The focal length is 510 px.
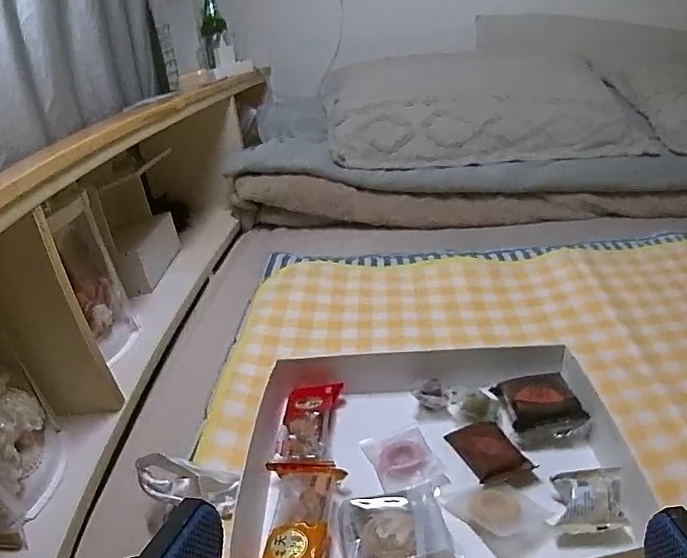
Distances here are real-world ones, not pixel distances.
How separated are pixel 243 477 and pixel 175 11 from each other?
123.9 cm

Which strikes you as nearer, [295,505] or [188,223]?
[295,505]

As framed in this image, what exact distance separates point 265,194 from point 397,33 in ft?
2.04

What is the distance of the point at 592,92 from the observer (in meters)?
1.08

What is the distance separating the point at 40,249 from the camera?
18.66 inches

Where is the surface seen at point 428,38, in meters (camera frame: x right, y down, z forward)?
(0.199, -0.658, 1.258)

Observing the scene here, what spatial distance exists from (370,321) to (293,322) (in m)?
0.10

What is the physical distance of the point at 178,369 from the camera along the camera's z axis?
63.7 cm

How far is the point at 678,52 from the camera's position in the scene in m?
1.18

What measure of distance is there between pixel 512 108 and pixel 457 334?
65.6 centimetres

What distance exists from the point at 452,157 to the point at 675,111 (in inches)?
22.64

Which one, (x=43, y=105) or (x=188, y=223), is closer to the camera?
(x=43, y=105)

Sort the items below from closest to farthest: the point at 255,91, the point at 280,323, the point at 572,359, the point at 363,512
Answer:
the point at 363,512, the point at 572,359, the point at 280,323, the point at 255,91

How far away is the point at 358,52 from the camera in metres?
1.28

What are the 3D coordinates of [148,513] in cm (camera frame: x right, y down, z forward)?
(-20.0, 21.7, 43.5)

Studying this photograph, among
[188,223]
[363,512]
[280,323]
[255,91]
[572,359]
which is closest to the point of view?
[363,512]

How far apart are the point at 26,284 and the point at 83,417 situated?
17.7 centimetres

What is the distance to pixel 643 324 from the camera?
0.58 meters

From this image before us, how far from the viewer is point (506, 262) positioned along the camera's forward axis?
78.0 centimetres

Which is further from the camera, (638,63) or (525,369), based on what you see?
(638,63)

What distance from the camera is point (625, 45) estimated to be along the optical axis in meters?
1.20

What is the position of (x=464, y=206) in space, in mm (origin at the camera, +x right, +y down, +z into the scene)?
(235, -146, 981)

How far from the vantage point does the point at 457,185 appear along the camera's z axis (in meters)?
0.98
